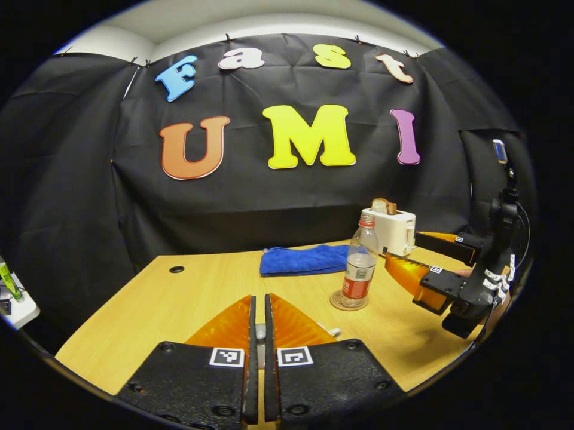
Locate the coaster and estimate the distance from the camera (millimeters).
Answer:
[349,300], 345 millimeters

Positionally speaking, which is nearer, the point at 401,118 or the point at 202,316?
the point at 202,316

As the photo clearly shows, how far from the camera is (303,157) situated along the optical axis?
0.671m

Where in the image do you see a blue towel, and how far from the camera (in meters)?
[302, 260], 0.556 meters

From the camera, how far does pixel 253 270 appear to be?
1.808 feet

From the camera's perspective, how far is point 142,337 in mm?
199

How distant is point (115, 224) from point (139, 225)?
0.113 m

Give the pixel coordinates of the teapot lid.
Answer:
[260,331]

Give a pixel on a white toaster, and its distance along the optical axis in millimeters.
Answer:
(389,230), 550 millimeters

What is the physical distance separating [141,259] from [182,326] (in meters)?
0.566

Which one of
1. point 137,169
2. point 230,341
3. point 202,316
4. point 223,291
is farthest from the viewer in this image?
point 137,169

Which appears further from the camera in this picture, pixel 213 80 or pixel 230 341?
pixel 213 80

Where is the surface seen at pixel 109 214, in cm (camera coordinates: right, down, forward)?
(-69.9, -0.5, 51.3)

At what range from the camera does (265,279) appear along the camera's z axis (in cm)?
49.4

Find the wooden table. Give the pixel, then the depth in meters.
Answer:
(191, 298), 0.370 meters

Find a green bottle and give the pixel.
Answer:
(6, 278)

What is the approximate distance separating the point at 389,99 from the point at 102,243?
1.492 m

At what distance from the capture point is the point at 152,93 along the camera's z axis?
1.880 feet

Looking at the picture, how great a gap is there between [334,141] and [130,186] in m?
0.849

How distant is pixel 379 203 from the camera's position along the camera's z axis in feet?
2.077

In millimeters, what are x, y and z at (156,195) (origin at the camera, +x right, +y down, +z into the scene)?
(-500, -89, 610)

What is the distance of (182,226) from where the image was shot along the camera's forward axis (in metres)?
0.650

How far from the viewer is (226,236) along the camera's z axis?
68.1 cm
